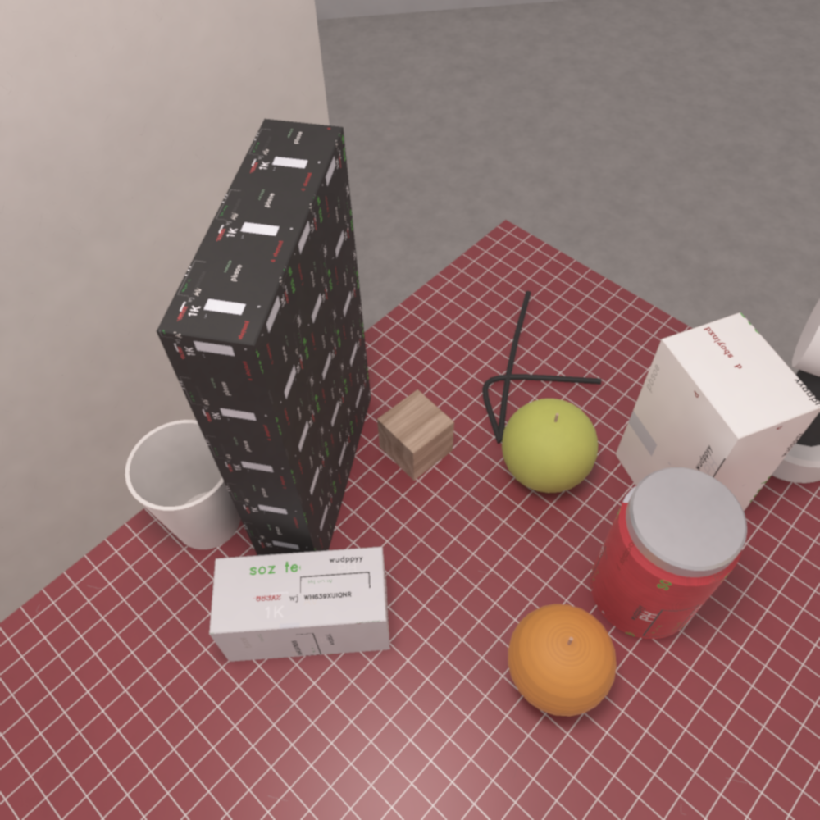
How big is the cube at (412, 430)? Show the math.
Real size ≈ 6.6 cm
Endpoints: (391, 409), (441, 459)
Size in the image = √((441 - 391)² + (459 - 409)²) = 71 px
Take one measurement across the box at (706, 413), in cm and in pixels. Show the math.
Real size ≈ 12.2 cm
Endpoints: (649, 369), (776, 466)
Size in the image = √((776 - 649)² + (466 - 369)²) = 160 px
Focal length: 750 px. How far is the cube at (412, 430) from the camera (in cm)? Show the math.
Depth = focal length · real size / size in the image = 750 · 6.6 / 71 = 69.7 cm
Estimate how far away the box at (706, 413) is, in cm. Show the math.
Depth = focal length · real size / size in the image = 750 · 12.2 / 160 = 57.2 cm
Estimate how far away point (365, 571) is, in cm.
56.3
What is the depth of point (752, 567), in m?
0.63
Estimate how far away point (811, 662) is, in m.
0.59
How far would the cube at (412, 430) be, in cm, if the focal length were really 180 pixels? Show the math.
Depth = focal length · real size / size in the image = 180 · 6.6 / 71 = 16.7 cm
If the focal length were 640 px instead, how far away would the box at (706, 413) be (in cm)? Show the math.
Depth = focal length · real size / size in the image = 640 · 12.2 / 160 = 48.8 cm
